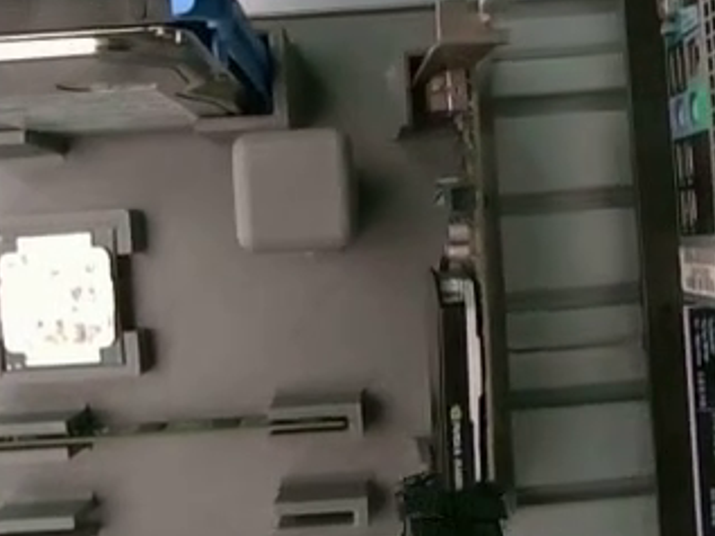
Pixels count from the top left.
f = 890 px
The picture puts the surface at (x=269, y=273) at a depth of 14.0 inches.
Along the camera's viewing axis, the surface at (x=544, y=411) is 14.1 inches out.
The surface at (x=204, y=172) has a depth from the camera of 13.9 inches.
